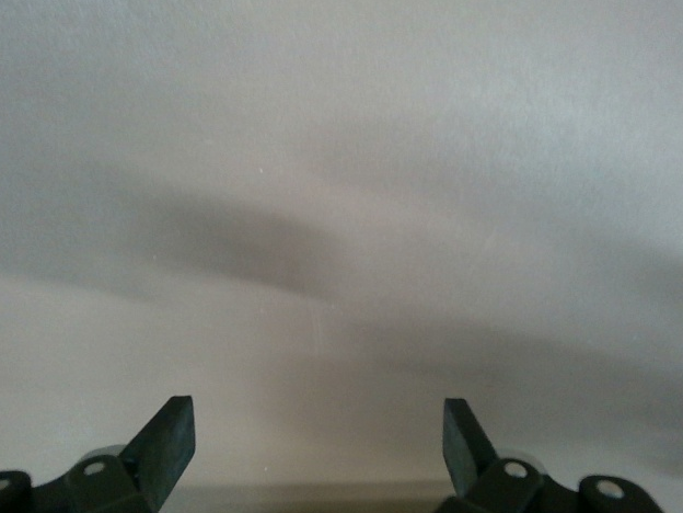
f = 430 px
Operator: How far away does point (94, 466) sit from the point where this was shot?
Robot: about 10.6 cm
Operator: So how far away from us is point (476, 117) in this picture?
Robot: about 20.4 cm
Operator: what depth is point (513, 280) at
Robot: about 24.0 cm
